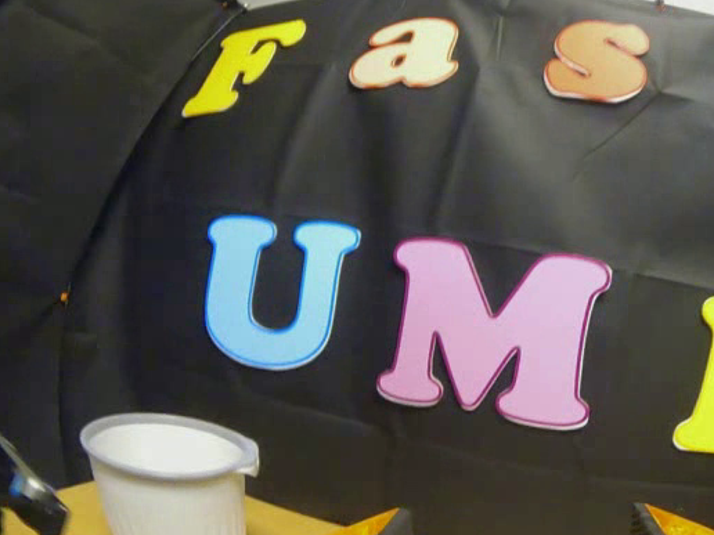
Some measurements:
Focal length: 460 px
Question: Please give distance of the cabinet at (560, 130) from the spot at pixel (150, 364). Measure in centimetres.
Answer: No cabinet in this image.

